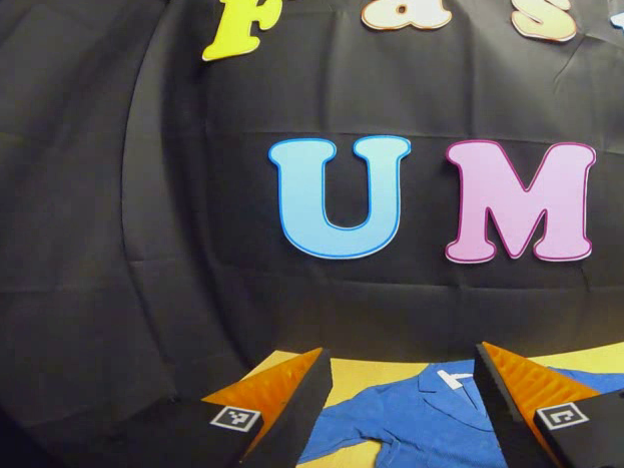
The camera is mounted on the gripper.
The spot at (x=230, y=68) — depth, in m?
0.801 m, roughly.

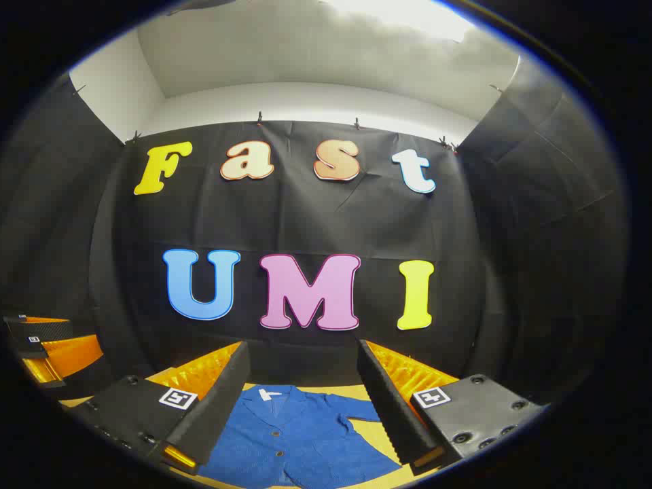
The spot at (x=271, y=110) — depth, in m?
1.008 m, roughly.

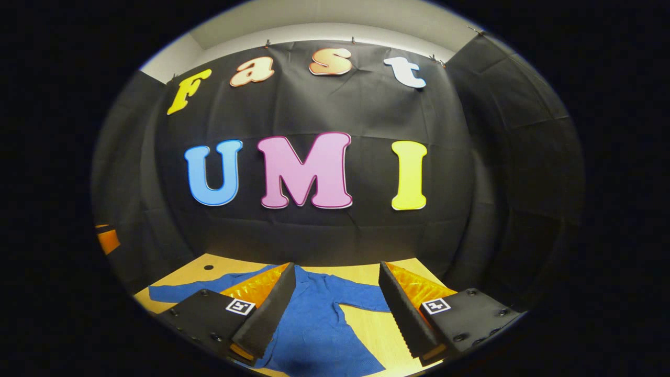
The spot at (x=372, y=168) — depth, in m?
0.588 m, roughly.

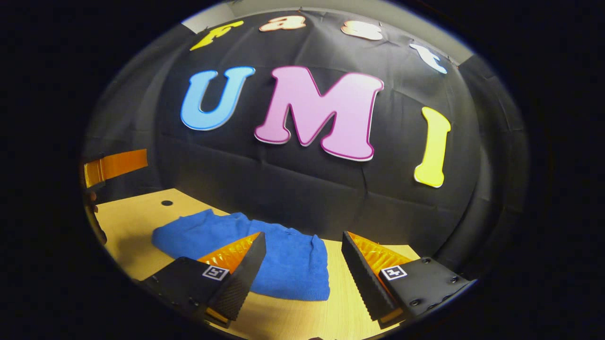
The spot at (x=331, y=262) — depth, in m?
0.304 m, roughly.

